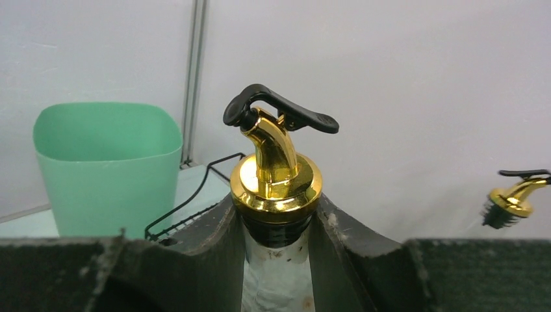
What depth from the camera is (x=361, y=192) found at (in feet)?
1.82

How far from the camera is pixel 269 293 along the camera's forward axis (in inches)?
4.86

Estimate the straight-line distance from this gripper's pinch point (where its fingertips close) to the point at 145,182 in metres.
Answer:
0.36

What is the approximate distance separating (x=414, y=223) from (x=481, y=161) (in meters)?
0.15

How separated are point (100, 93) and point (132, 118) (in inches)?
5.93

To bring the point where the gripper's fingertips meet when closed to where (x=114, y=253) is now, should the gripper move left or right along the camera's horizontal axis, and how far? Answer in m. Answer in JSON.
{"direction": "left", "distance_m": 0.020}

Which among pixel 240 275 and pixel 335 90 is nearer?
pixel 240 275

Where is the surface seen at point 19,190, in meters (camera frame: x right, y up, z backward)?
(-0.576, -0.073, -0.616)

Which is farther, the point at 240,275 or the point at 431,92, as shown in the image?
the point at 431,92

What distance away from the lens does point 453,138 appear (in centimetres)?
43.2

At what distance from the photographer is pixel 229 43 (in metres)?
0.69

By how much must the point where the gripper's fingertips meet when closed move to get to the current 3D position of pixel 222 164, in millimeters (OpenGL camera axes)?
(-163, -5, -677)

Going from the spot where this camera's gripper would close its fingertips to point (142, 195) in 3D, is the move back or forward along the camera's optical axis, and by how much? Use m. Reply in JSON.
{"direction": "forward", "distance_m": 0.307}

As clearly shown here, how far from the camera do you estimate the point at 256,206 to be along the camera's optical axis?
98 mm

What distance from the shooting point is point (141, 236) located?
0.51 meters

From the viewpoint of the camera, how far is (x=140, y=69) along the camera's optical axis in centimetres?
68.2

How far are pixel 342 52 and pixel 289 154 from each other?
0.47 meters

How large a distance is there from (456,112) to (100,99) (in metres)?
0.73

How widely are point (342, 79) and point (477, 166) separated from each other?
0.26 m

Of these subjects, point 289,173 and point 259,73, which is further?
point 259,73

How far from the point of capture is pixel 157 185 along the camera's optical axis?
463 millimetres

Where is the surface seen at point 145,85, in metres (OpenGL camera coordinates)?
(-0.338, 0.184, -0.713)

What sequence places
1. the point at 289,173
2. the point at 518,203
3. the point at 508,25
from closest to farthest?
the point at 289,173 → the point at 518,203 → the point at 508,25

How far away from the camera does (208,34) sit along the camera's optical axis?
726 mm

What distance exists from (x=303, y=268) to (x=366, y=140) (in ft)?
1.43

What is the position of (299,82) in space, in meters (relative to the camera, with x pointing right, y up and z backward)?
(0.045, 0.156, -0.586)

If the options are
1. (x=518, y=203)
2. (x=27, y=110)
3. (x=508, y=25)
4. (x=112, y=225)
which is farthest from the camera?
(x=27, y=110)
